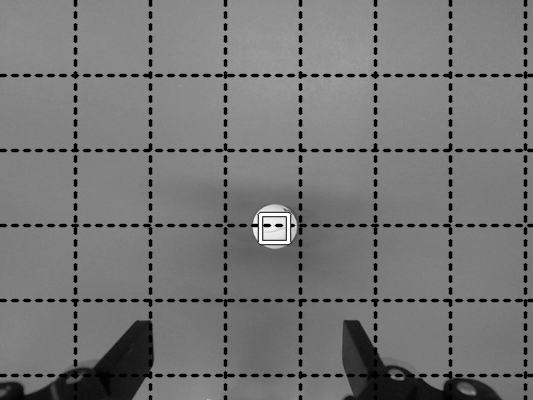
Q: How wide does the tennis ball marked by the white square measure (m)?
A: 0.068
